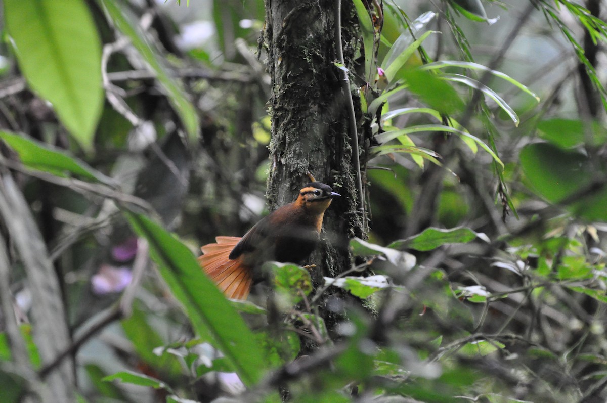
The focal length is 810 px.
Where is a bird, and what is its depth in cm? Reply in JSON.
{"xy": [268, 242], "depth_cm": 90.4}
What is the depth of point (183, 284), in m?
0.546
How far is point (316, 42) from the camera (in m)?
0.834
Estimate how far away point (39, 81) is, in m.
0.474
